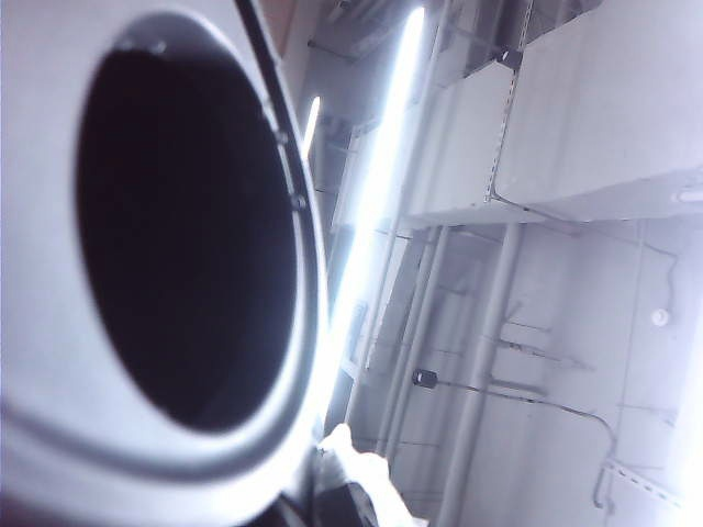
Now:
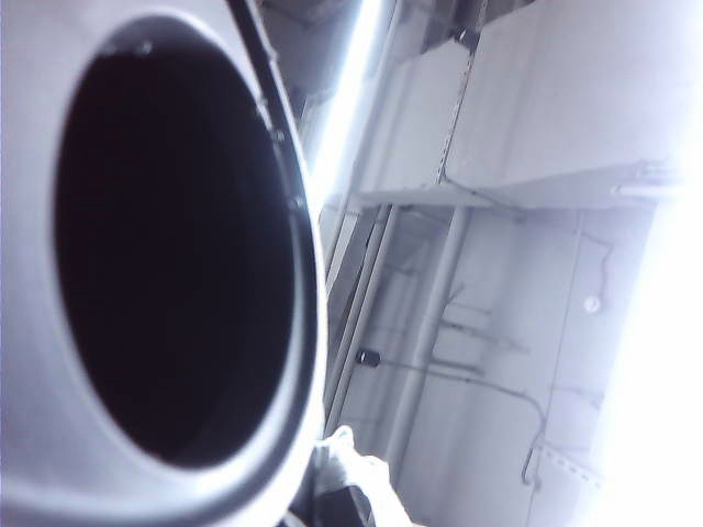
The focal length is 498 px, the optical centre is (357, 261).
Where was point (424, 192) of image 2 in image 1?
[474, 211]
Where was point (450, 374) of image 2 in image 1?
[512, 396]
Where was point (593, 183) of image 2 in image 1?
[651, 191]
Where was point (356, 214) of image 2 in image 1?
[406, 237]
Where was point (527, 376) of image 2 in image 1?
[594, 395]
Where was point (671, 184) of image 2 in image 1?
out of view
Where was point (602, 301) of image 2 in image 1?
[671, 313]
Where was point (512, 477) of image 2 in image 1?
[582, 499]
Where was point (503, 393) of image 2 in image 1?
[569, 414]
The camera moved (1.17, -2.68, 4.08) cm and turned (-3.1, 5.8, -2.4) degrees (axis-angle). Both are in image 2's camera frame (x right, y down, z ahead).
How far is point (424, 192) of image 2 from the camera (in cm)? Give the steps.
In image 1: (474, 211)
Lens distortion: small
Corrected for the turn = (474, 211) rotated by (3.1, -5.8, 2.4) degrees = (425, 189)
Disparity in y = 189 - 192 = -3 px, too small to triangulate
Estimated depth ≈ 322.1 cm
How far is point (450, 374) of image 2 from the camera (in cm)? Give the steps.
In image 1: (512, 396)
Lens distortion: small
Corrected for the turn = (512, 396) rotated by (3.1, -5.8, 2.4) degrees = (452, 370)
Disparity in y = 370 - 374 = -4 px, too small to triangulate
Estimated depth ≈ 329.7 cm
